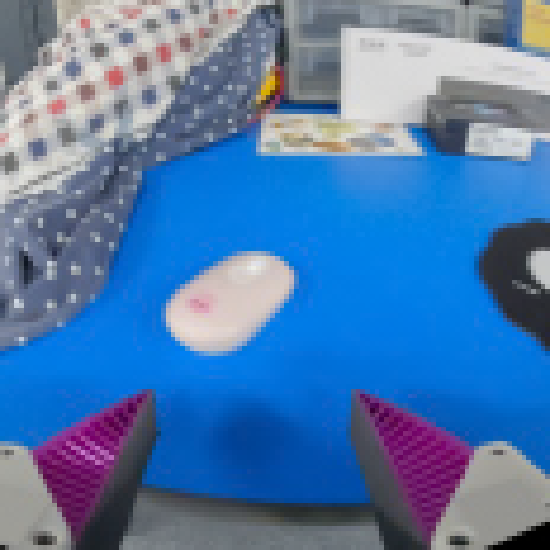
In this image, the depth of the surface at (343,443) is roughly twenty-two centimetres.
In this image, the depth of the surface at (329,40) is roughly fifty-six centimetres.
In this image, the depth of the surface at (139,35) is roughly forty centimetres.
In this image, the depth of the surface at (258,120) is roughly fifty-nine centimetres.
